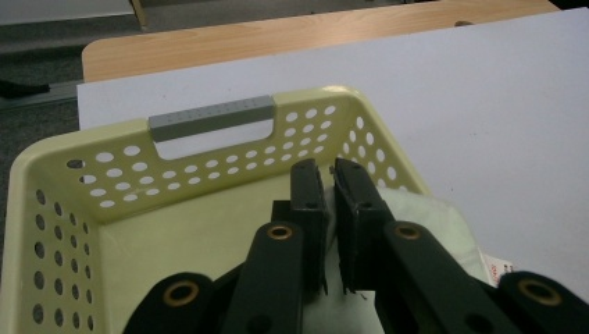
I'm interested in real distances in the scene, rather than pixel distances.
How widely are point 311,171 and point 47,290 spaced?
0.141 meters

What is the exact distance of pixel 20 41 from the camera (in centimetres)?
106.8

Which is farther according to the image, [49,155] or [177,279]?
[49,155]

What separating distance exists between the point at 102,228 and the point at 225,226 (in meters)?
0.088

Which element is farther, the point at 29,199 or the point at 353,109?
the point at 353,109

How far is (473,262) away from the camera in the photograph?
0.366 feet

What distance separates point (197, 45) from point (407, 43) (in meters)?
0.273

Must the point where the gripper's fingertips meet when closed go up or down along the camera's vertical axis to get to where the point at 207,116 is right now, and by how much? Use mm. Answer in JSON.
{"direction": "up", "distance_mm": 39}

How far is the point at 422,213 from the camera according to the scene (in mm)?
127

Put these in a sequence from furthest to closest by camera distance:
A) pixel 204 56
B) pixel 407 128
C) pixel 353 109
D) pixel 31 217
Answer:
pixel 204 56, pixel 407 128, pixel 353 109, pixel 31 217

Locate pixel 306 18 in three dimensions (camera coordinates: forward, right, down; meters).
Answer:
(0.433, 0.016, -0.214)

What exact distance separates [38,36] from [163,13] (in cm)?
46.6

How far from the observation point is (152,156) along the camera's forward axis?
19.2cm

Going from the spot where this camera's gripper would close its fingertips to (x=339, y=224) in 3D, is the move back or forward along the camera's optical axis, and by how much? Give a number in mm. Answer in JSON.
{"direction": "back", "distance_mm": 22}

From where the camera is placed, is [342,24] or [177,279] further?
[342,24]

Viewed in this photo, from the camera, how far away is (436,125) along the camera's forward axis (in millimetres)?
328

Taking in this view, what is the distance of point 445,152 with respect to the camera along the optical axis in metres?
0.309

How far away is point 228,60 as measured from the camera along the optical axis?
36.5cm

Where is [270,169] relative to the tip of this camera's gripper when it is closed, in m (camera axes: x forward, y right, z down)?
(0.141, -0.030, -0.006)

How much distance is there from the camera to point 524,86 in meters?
0.387

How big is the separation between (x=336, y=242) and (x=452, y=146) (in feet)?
0.890

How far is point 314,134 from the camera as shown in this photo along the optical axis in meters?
0.239

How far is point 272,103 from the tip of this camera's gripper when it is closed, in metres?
0.103

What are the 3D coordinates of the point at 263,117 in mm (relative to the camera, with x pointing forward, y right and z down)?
(204, -21, -34)

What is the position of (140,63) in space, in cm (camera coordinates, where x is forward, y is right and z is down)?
(34.4, -17.7, -11.9)

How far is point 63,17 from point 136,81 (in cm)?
113.0

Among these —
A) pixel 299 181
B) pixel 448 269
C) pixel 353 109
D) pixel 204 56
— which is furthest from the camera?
pixel 204 56
